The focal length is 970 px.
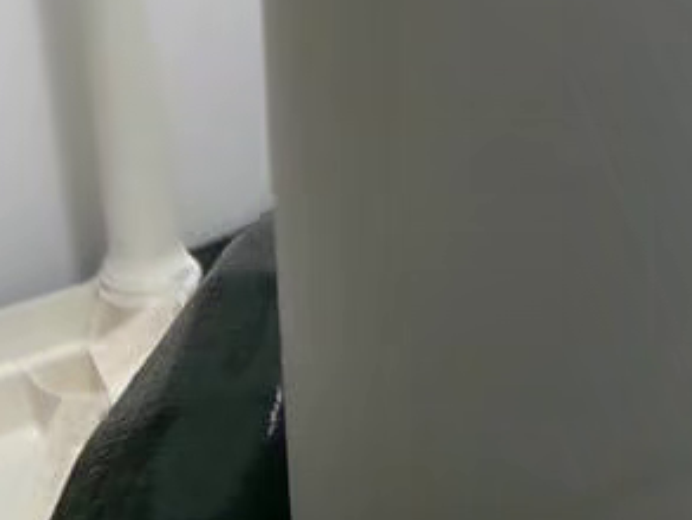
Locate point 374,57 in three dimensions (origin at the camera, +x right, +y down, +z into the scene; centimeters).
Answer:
(0.2, -1.1, 5.1)

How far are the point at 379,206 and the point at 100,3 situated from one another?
1.525 ft

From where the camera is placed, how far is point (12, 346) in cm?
52.7

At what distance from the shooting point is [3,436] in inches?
19.01

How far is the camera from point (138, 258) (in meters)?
0.539

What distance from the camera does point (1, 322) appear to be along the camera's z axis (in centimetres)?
52.1

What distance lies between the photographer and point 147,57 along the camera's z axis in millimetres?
513

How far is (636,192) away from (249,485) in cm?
2.9

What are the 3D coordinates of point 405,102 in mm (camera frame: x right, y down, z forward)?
(3, -8, 51)

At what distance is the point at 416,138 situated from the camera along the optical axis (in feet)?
0.170

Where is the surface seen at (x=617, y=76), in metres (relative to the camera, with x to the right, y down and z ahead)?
(0.013, -0.009, 0.046)

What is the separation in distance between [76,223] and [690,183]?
50.6 cm

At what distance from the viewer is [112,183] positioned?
527mm

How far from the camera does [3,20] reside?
462mm

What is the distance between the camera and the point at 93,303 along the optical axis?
543 millimetres

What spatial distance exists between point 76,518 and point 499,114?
0.037 m
